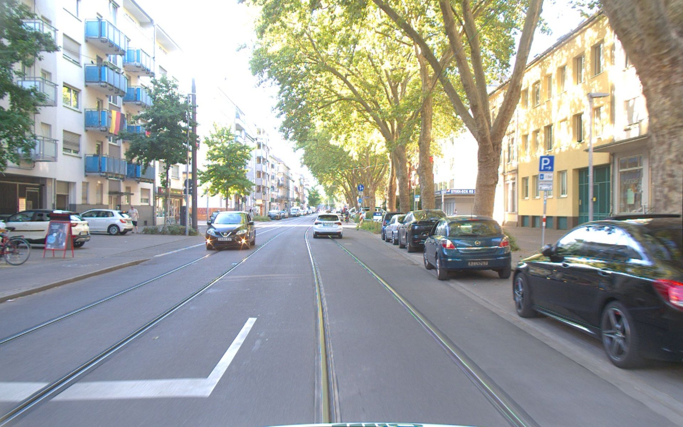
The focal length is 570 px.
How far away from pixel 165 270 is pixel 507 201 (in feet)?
142

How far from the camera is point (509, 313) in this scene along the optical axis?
357 inches

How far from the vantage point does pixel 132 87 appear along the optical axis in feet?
149

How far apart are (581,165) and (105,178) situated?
101 ft

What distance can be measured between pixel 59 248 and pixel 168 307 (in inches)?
429

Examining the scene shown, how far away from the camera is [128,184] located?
44470mm

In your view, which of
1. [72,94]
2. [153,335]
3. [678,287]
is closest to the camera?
[678,287]

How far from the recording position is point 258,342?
22.4 feet

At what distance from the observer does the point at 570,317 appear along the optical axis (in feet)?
24.3

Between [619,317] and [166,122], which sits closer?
[619,317]

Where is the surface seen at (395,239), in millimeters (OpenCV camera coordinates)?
(2365, 1347, 27831)

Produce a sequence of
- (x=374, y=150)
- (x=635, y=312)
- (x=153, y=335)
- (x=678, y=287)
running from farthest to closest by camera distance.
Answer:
(x=374, y=150) > (x=153, y=335) > (x=635, y=312) > (x=678, y=287)

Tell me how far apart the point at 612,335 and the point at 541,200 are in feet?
131

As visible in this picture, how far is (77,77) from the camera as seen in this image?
3573 cm

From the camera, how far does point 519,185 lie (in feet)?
162

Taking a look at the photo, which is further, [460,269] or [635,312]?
[460,269]

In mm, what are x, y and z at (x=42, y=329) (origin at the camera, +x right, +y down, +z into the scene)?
(-4135, 1540, 7793)

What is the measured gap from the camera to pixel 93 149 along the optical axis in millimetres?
38108

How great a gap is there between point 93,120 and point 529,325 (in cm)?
3511

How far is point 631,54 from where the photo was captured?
9.17m

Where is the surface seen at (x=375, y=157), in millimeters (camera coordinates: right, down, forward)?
(3862, -6777, 76999)

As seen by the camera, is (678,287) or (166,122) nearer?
(678,287)

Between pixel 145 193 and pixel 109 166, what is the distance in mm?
11509
